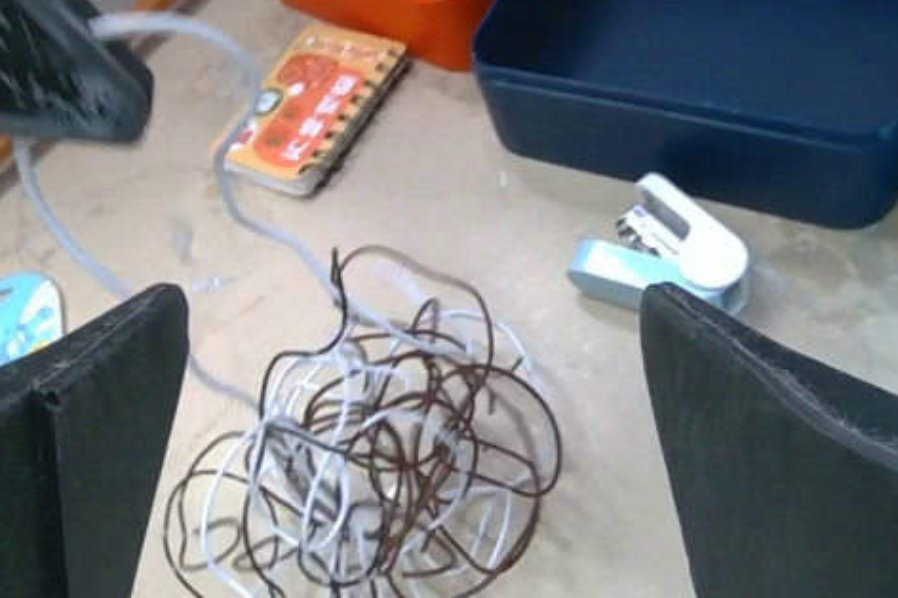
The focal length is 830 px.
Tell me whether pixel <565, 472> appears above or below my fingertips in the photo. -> Below.
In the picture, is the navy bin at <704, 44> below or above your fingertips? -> Above.
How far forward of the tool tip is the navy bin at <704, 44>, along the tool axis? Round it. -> About 24 centimeters.
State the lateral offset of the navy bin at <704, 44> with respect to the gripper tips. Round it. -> 14 centimeters to the right.
